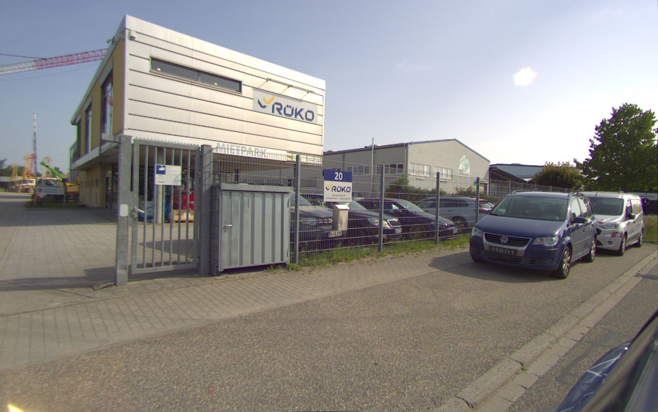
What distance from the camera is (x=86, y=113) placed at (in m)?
23.8

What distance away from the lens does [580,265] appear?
7639 mm

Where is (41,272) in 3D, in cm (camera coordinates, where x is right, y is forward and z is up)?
(-472, 566, -113)

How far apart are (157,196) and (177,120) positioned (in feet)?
34.0

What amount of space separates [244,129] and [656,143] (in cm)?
1735

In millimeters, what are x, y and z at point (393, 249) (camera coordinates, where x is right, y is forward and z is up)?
(1741, 8636, -1154)

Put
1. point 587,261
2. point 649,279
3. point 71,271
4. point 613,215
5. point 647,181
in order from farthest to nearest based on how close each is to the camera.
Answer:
point 647,181 > point 613,215 > point 587,261 > point 649,279 > point 71,271

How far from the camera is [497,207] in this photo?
7.93 m

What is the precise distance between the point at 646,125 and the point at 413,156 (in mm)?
23259

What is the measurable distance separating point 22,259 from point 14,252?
1.20 metres

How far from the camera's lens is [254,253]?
5.98 meters

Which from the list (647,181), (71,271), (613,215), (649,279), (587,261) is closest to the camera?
(71,271)

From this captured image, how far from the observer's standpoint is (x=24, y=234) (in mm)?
10595

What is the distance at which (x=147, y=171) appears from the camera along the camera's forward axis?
16.9ft

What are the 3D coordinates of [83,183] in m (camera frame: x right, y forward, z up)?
(-24.19, 34.09, 1.76)

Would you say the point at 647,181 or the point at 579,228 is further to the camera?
the point at 647,181

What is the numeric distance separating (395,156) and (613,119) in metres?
23.4

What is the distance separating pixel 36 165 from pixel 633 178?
36147 mm

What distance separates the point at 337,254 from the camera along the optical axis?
7292 millimetres

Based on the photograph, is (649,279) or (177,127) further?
(177,127)

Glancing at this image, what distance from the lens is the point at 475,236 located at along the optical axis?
7.20 meters

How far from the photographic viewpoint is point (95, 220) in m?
15.5

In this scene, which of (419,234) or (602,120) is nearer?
(419,234)
